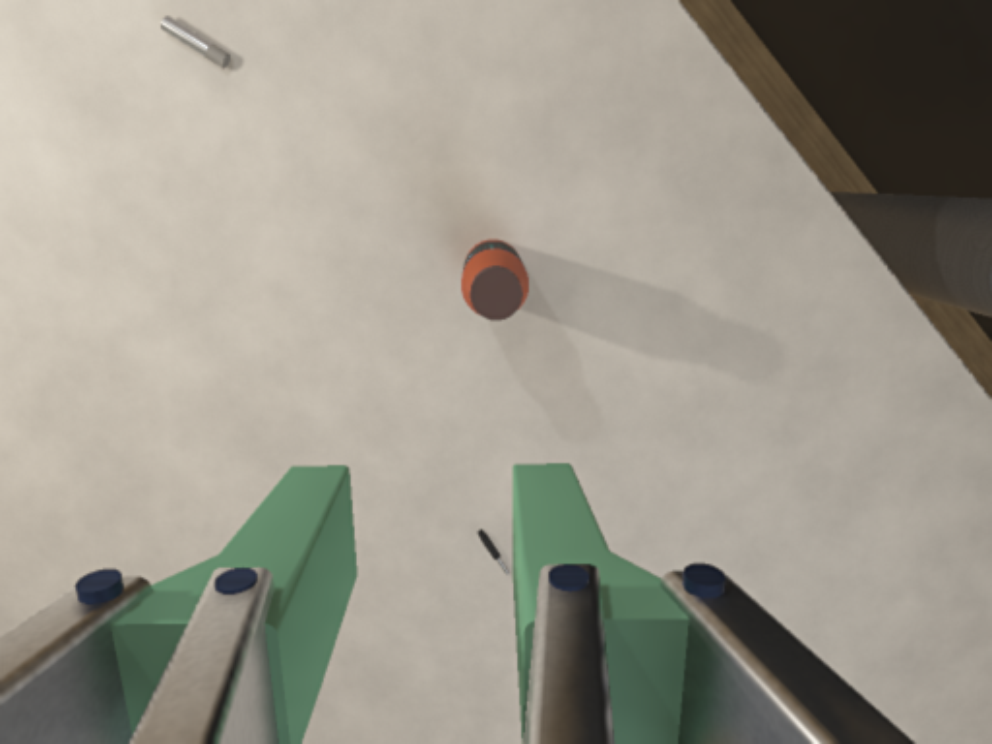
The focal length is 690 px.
Operator: How far must you still advance to be level with pixel column 677, row 324? Answer in m.
Robot: 0.402 m.
Operator: Need the left-right offset of pixel column 504, row 376 wrt the fingertips. Answer in m.
Robot: 0.020 m right.
Operator: Side of pixel column 624, row 247 with respect to the end effector: left or right?
Robot: Right.
Operator: Forward gap along the approach axis between gripper tips and the bottle? Answer in m.
Robot: 0.285 m.
Operator: how much further does the gripper need to advance to be level with pixel column 504, row 376
Answer in m.
Robot: 0.399 m.
Operator: How far left or right should I steer the arm to line up with the bottle? Answer in m.
Robot: 0.012 m right.
